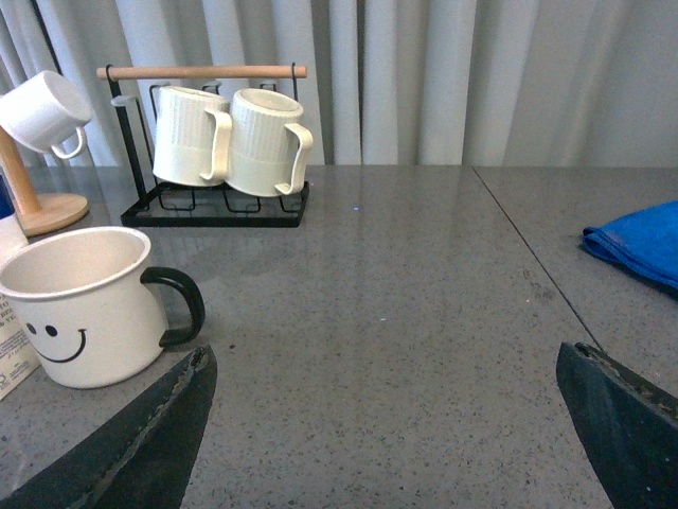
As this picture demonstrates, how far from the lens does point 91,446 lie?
68 mm

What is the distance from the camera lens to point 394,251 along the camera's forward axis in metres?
0.47

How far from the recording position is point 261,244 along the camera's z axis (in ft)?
1.60

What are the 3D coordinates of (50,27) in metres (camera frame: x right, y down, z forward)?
(-0.442, -0.355, 0.638)

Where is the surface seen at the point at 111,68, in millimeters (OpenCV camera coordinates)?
(-270, -227, 495)

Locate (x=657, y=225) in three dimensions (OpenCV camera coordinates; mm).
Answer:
(327, -35, 430)

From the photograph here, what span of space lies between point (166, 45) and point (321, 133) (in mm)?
278

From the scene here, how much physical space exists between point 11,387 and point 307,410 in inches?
8.37

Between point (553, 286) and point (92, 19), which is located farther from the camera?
point (92, 19)

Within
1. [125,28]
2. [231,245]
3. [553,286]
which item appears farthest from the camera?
[125,28]

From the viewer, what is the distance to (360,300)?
15.27 inches

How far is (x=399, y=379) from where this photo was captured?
0.30m

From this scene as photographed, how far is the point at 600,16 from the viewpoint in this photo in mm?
643

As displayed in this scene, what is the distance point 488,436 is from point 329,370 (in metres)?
0.12

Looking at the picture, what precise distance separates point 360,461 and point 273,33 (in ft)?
2.11

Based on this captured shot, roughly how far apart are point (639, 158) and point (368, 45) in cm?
51.7

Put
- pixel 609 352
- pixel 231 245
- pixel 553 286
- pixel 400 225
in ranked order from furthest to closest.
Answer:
pixel 400 225
pixel 231 245
pixel 553 286
pixel 609 352

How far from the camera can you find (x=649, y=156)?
2.404 feet

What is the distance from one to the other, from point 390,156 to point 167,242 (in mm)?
413

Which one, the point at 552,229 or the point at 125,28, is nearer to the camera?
the point at 552,229

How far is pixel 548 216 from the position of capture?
0.55 meters

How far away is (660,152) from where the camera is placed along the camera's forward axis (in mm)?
727
